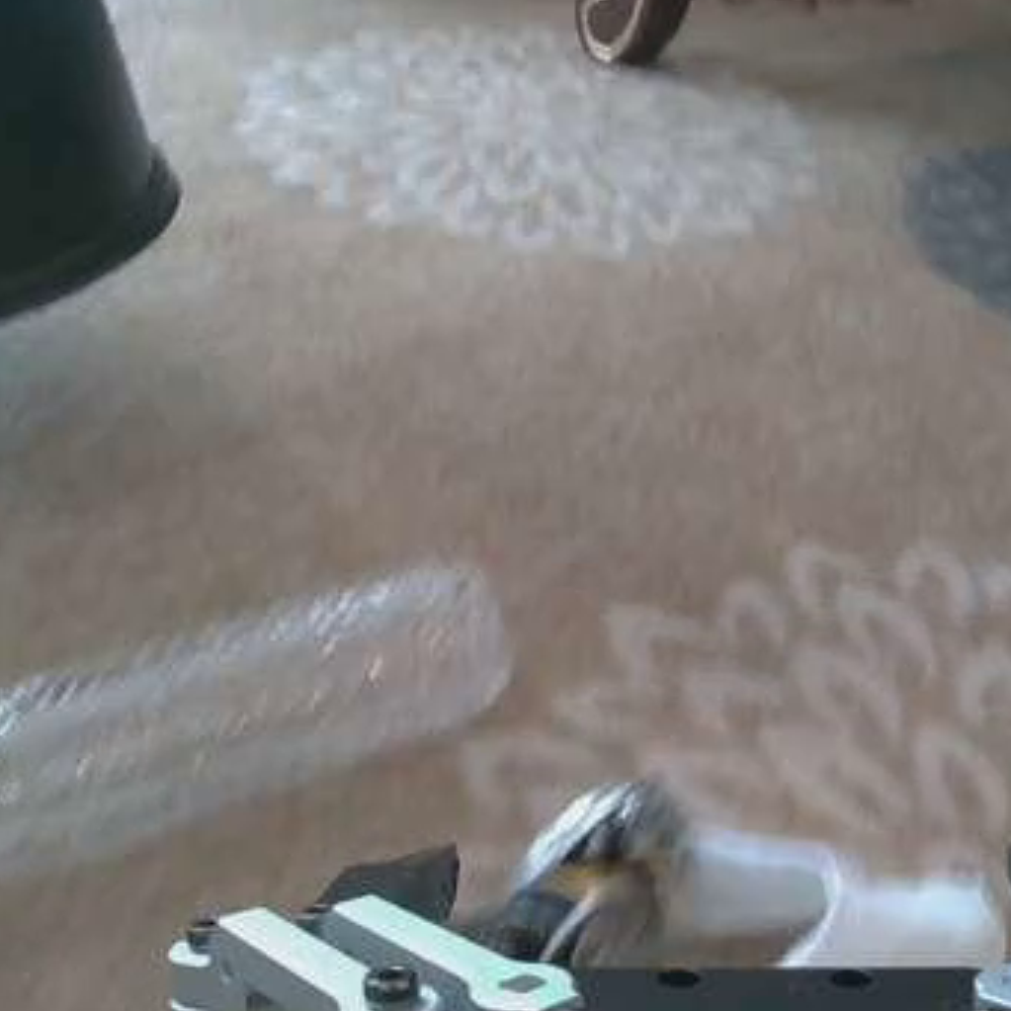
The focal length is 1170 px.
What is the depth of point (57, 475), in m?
0.54
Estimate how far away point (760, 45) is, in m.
1.09
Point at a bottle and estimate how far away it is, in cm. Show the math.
Location: (194, 727)
Edges: (118, 665), (166, 830)
Span in the image = √((166 − 118)² + (830 − 665)²) = 172 px
Real span ≈ 5.9 cm
Distance from the camera = focal length × real span / span in the image = 1170 × 5.9 / 172 = 40.1 cm
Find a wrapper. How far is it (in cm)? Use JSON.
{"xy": [609, 855], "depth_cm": 34.5}
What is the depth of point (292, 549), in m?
0.51
